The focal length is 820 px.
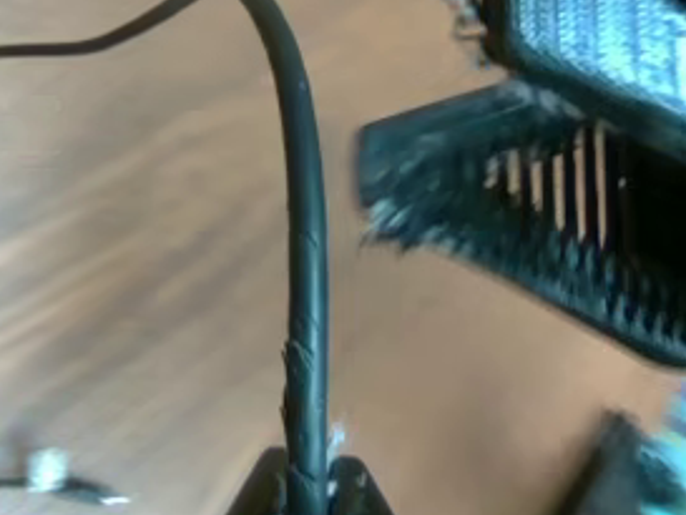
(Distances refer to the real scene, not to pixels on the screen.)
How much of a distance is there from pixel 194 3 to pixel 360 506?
413 millimetres

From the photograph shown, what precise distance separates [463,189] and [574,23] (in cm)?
7.0

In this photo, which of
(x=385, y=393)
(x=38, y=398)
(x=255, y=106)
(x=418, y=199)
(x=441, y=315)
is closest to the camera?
(x=418, y=199)

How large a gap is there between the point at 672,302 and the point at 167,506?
1.046 ft

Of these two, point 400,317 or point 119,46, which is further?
point 400,317

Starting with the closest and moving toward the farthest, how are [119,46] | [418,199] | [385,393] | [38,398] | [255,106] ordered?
[418,199]
[38,398]
[119,46]
[255,106]
[385,393]

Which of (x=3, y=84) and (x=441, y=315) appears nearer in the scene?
(x=3, y=84)

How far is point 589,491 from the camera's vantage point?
595 mm

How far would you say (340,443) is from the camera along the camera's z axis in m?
0.482

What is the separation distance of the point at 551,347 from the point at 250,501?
560 mm

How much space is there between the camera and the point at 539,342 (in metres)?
0.606

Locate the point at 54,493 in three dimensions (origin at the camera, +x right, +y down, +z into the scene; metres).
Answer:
(-0.131, 0.106, 0.373)

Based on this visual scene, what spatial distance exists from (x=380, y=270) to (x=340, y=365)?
0.222 ft

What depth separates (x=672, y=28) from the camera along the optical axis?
0.071 metres

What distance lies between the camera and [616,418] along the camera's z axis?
64.7 cm

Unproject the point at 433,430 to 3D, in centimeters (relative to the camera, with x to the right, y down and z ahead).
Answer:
(5.7, 10.9, 52.8)

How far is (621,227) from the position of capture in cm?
14.4

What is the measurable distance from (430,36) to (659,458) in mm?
365

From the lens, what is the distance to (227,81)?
1.498ft

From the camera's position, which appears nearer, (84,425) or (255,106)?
(84,425)

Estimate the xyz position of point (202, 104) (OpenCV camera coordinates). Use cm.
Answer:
(-7.8, -8.5, 44.6)

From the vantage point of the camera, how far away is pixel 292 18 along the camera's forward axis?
0.493m

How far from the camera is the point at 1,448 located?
360mm
